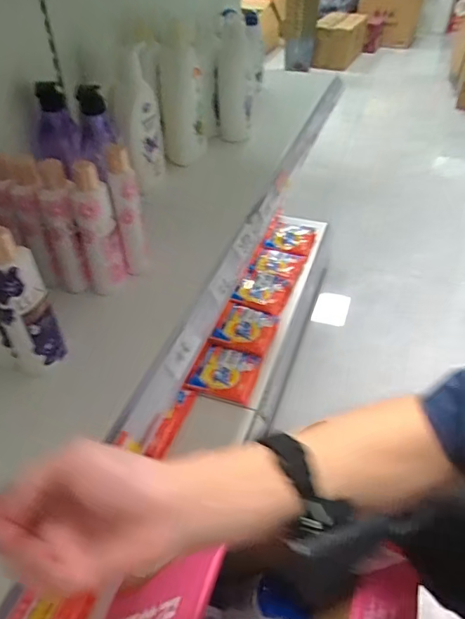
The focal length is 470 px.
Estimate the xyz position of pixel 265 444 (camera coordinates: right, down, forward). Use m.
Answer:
(0.024, 0.096, 0.332)

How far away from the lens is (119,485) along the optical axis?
0.945 ft

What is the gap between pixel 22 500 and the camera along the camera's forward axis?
28.5 centimetres

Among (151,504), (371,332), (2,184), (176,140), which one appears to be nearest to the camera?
(151,504)

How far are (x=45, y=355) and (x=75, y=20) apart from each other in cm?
55.3

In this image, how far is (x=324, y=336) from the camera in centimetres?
164.6

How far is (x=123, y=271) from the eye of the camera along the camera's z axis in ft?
2.151

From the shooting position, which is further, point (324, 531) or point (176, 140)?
point (176, 140)

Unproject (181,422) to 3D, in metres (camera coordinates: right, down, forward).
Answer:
(-0.120, 0.267, 1.101)

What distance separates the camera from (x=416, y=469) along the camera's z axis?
34.5 centimetres

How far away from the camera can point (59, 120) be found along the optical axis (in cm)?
70.4

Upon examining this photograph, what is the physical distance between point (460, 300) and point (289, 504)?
1879 millimetres

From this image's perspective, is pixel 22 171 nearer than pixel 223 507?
No

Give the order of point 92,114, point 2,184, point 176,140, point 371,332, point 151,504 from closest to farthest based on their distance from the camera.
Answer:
1. point 151,504
2. point 2,184
3. point 92,114
4. point 176,140
5. point 371,332

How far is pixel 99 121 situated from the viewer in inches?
26.91

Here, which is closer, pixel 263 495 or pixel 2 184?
pixel 263 495

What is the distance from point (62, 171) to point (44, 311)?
0.178 metres

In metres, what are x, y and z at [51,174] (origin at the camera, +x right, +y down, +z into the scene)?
(-0.220, -0.164, 0.570)

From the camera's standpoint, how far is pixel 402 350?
1.740 meters

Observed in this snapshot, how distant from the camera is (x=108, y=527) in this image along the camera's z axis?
0.287 metres

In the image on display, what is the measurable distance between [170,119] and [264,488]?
85.8 cm

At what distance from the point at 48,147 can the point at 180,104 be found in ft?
1.005

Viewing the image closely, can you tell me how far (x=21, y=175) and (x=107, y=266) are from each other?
152 millimetres
